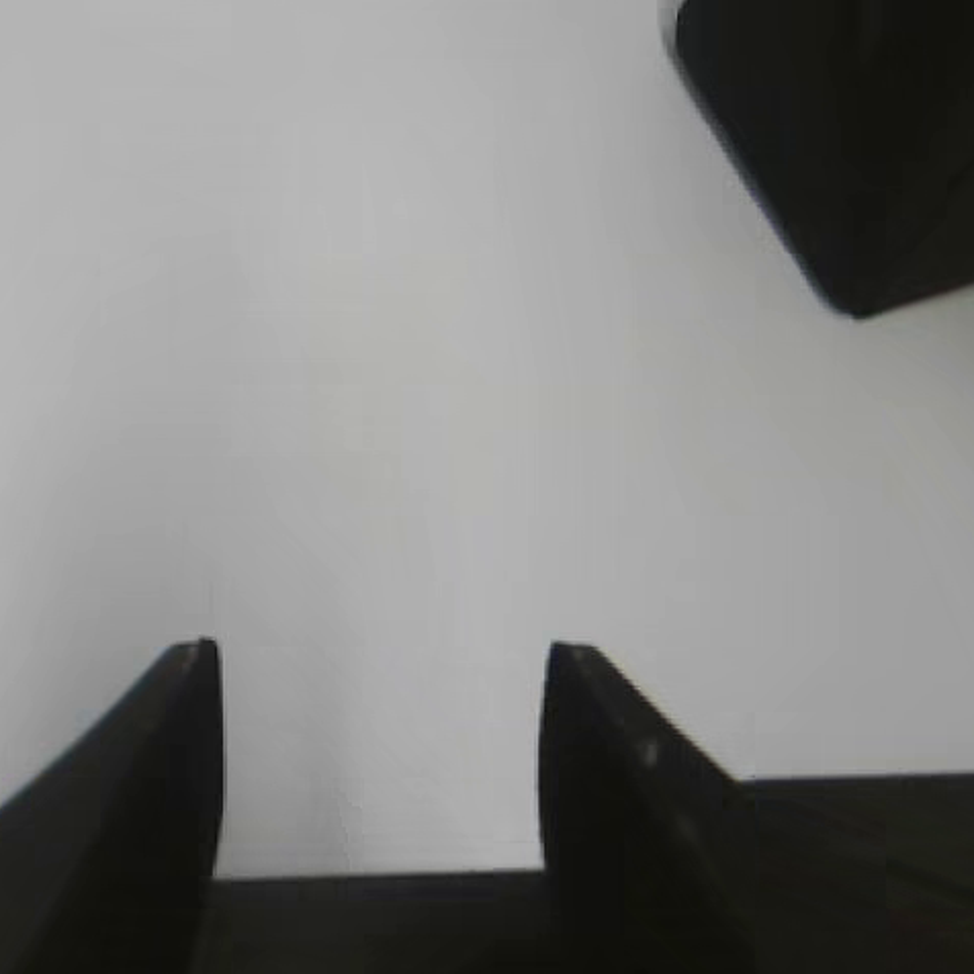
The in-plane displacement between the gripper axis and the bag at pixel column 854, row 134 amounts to 16.3 cm to the right and 5.2 cm up.
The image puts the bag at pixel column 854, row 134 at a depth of 34.6 cm.
